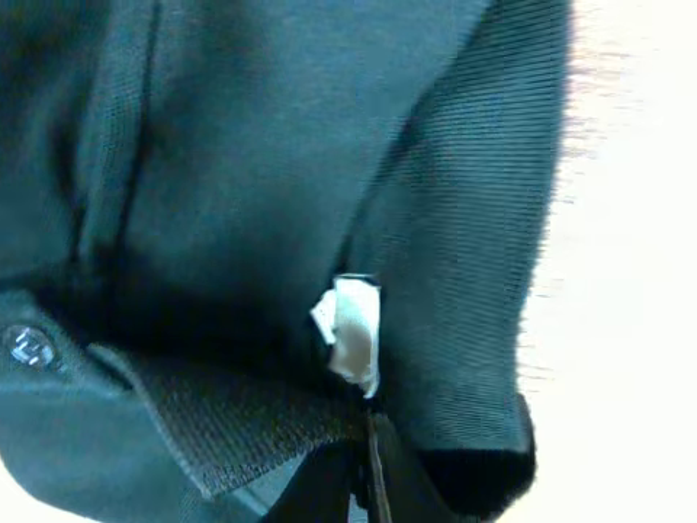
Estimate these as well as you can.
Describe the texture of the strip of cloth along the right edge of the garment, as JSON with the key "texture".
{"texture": "ribbed"}
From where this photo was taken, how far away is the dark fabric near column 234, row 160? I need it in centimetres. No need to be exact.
Around 13 centimeters
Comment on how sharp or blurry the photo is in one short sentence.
The photo is somewhat soft and blurry.
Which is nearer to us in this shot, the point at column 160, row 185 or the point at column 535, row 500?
The point at column 160, row 185
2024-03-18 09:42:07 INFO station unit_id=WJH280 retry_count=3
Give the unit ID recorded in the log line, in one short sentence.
The unit ID is WJH280.
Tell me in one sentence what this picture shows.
A close-up of a dark teal garment with a ribbed edge, a button and a small white tag, lying on a pale surface, with a dark gripper tip at the bottom.
